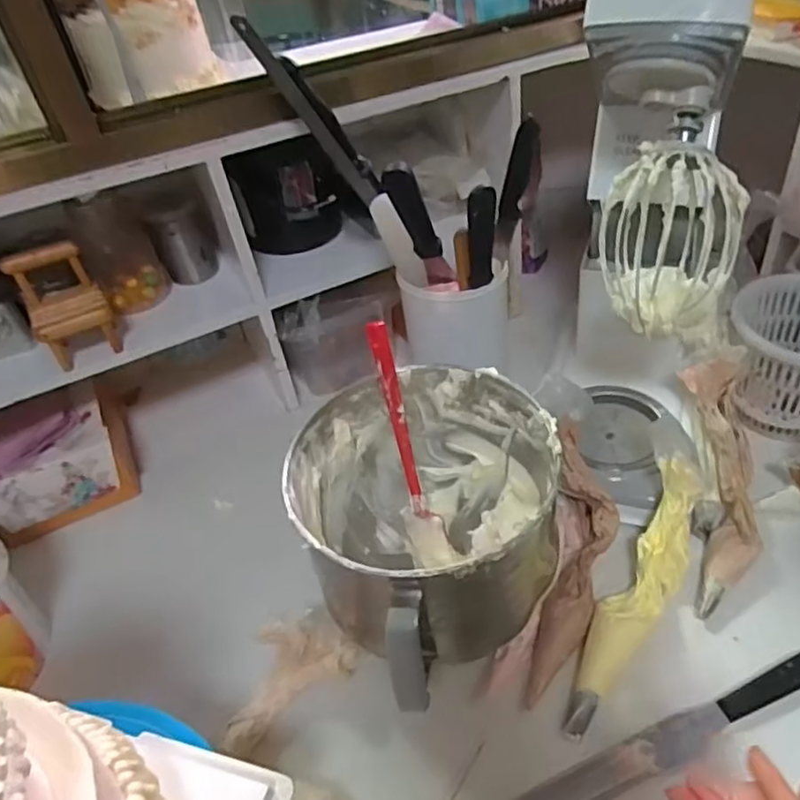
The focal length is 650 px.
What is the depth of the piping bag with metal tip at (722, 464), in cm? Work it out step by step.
Endpoints: (709, 350), (725, 592)
Real size ≈ 26.3 cm
Apparent size = √((725 − 709)² + (592 − 350)²) = 243 px
Depth = focal length × real size / apparent size = 650 × 26.3 / 243 = 70.3 cm
